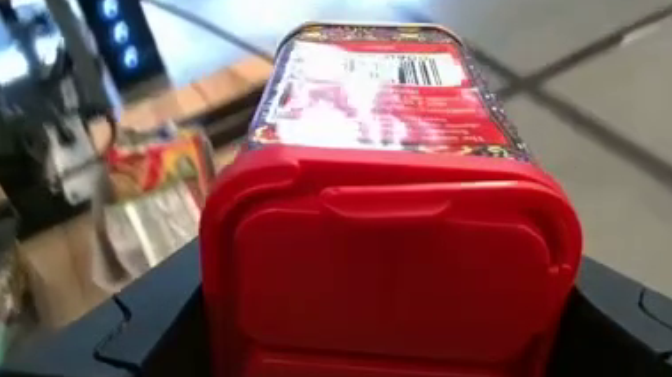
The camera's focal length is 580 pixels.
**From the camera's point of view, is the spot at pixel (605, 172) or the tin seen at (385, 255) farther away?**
The spot at pixel (605, 172)

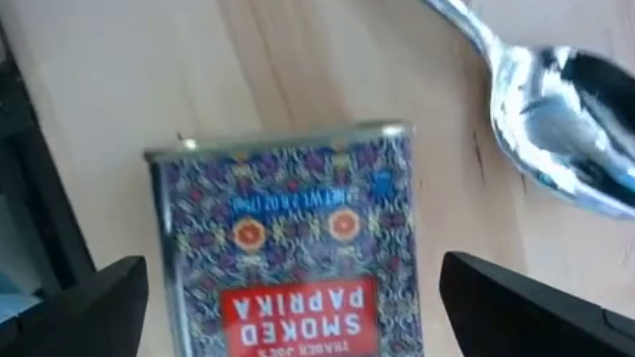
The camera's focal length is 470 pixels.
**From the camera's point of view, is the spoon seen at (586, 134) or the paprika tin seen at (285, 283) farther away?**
The spoon

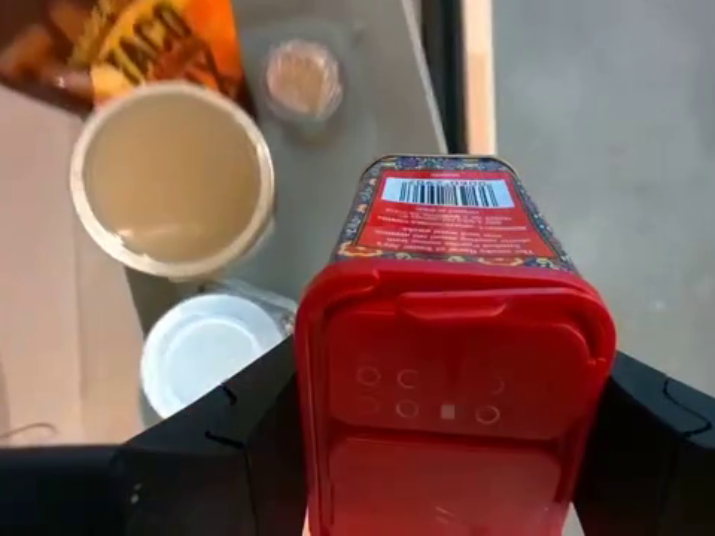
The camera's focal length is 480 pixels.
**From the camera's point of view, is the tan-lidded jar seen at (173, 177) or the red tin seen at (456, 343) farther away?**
The tan-lidded jar

